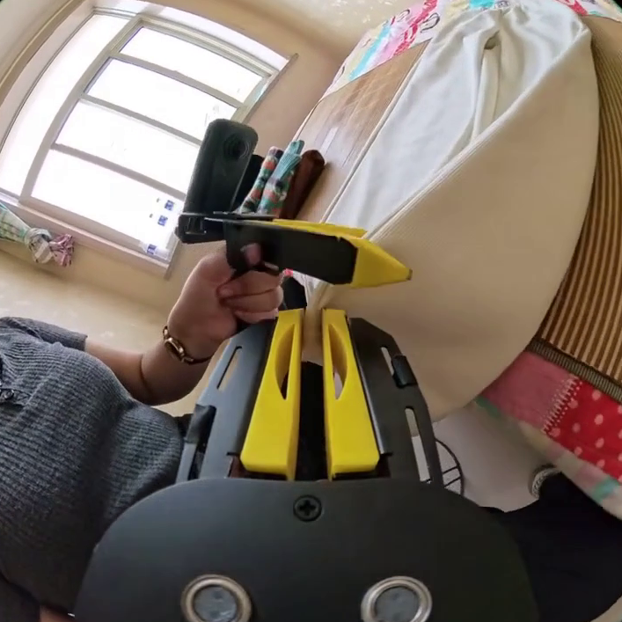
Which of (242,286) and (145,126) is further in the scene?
(145,126)

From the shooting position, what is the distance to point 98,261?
1270 millimetres

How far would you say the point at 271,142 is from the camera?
1473 mm

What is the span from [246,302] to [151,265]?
1.646m

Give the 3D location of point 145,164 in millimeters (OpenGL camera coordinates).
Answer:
(-1151, 1036, -1311)

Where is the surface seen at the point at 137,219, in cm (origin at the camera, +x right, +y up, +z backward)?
(-120.6, 65.0, -139.5)

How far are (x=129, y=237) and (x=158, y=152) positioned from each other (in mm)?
640

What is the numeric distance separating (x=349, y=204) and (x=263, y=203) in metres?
0.294

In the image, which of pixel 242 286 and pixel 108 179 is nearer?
pixel 242 286

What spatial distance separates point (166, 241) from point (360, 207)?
5.176 feet

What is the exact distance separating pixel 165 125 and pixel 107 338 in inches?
57.94

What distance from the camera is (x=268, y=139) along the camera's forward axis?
146.0 cm

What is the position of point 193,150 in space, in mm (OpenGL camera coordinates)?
(-827, 1148, -1409)

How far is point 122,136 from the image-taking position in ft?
3.801

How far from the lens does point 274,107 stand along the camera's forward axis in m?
1.373

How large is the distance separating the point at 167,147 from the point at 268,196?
142.5 centimetres

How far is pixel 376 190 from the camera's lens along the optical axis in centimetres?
38.0

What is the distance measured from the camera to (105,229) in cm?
130.6

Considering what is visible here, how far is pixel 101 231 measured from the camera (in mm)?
1298

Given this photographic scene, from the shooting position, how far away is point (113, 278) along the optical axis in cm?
135.2
